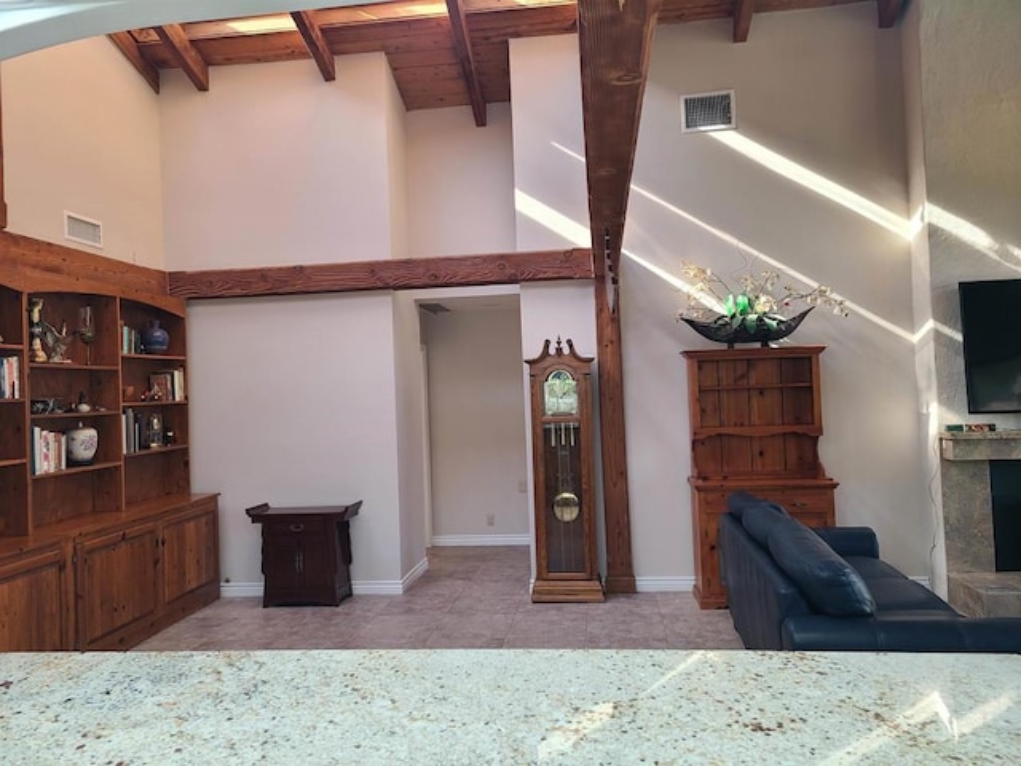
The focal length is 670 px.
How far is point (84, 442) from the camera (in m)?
4.320
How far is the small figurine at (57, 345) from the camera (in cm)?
426.6
